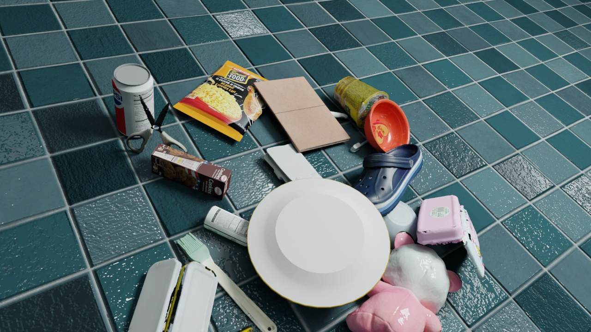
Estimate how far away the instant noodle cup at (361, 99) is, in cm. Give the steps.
Opposite edges: (337, 82), (369, 111)
Actual size ≈ 10.2 cm
Size in pixels = √((369 - 337)² + (111 - 82)²) = 43 px
Focal length ≈ 420 px
Distance = focal length × actual size / size in pixels = 420 × 10.2 / 43 = 99.6 cm
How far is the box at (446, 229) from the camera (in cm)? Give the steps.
Opposite edges: (423, 200), (482, 277)
Actual size ≈ 17.8 cm
Size in pixels = √((482 - 423)² + (277 - 200)²) = 97 px
Distance = focal length × actual size / size in pixels = 420 × 17.8 / 97 = 77.1 cm
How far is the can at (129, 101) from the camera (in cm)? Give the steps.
Opposite edges: (130, 63), (138, 132)
Actual size ≈ 13.1 cm
Size in pixels = √((138 - 130)² + (132 - 63)²) = 69 px
Distance = focal length × actual size / size in pixels = 420 × 13.1 / 69 = 79.7 cm
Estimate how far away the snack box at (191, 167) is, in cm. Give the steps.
Opposite edges: (151, 155), (229, 186)
Actual size ≈ 15.2 cm
Size in pixels = √((229 - 151)² + (186 - 155)²) = 84 px
Distance = focal length × actual size / size in pixels = 420 × 15.2 / 84 = 76.0 cm
